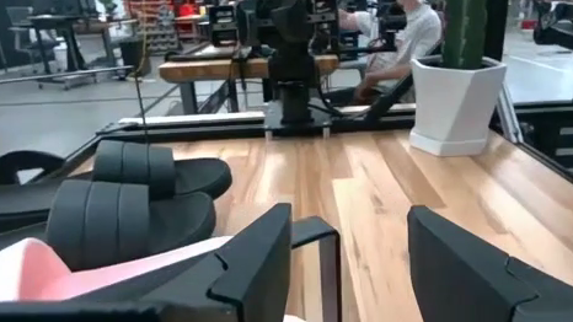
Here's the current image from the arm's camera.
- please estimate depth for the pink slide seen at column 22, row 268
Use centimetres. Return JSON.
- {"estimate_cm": 23.9}
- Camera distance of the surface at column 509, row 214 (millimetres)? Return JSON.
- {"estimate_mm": 443}
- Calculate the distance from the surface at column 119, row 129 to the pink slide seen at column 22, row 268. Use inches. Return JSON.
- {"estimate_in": 24.0}
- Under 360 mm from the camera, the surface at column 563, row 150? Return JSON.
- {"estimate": false}
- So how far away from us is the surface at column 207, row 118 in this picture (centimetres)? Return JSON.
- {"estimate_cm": 86.7}
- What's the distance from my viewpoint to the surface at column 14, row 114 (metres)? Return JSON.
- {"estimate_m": 4.719}
